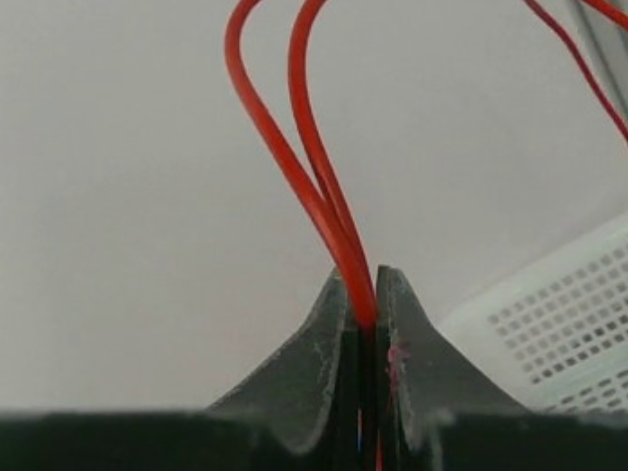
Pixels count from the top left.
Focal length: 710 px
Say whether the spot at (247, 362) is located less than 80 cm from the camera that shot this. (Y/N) Y.
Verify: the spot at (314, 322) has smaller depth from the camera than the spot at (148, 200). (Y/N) Y.
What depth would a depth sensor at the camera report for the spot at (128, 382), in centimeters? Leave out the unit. 48.1
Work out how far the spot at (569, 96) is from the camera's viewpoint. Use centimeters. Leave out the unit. 47.1
